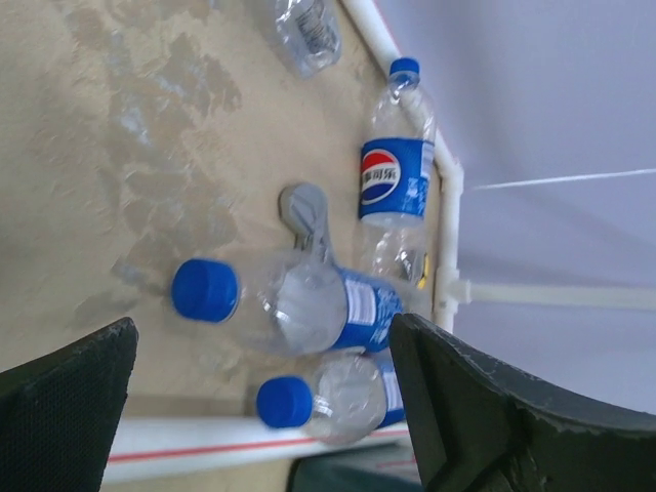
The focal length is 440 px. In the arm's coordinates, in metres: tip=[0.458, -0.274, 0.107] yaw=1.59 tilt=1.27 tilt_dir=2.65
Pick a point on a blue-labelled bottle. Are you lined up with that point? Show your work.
Blue-labelled bottle: at (297, 306)
Spot straight below the gripper: (105, 317)
Offset right in the picture ≈ 0.092 m
Offset up in the picture ≈ 0.006 m
Picture right, in the arm's axes = (cos(yaw), sin(yaw)) = (cos(1.59), sin(1.59)) = (-0.019, 1.000)
Picture up, in the arm's axes = (-sin(yaw), cos(yaw)) = (-1.000, -0.019)
Move = offset right × picture right + offset up × picture up = 0.092 × (-0.019, 1.000) + 0.006 × (-1.000, -0.019) = (-0.008, 0.092) m
Target = tip + move = (0.458, -0.274) + (-0.008, 0.092) = (0.450, -0.182) m
Distance to move = √((-0.008)² + 0.092²) = 0.092 m
Lined up (within 0.02 m)? 0.092 ≥ 0.02, so no
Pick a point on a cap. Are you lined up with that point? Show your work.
Cap: at (206, 279)
Spot straight below the gripper: (105, 317)
Offset right in the picture ≈ 0.028 m
Offset up in the picture ≈ 0.018 m
Picture right, in the arm's axes = (cos(yaw), sin(yaw)) = (cos(1.59), sin(1.59)) = (-0.019, 1.000)
Picture up, in the arm's axes = (-sin(yaw), cos(yaw)) = (-1.000, -0.019)
Move = offset right × picture right + offset up × picture up = 0.028 × (-0.019, 1.000) + 0.018 × (-1.000, -0.019) = (-0.019, 0.028) m
Target = tip + move = (0.458, -0.274) + (-0.019, 0.028) = (0.439, -0.246) m
Distance to move = √((-0.019)² + 0.028²) = 0.034 m
Lined up (within 0.02 m)? 0.034 ≥ 0.02, so no
